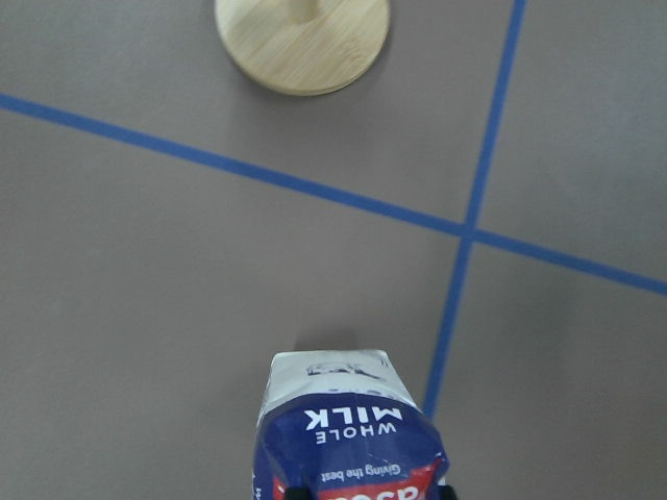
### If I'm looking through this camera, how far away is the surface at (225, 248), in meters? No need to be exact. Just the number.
0.34

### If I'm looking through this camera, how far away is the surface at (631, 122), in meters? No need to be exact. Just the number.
0.39

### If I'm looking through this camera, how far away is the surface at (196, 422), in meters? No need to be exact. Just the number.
0.32

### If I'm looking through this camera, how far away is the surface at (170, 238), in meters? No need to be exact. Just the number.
0.34

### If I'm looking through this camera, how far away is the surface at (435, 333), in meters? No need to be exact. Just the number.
0.35

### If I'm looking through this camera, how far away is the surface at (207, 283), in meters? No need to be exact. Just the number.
0.34

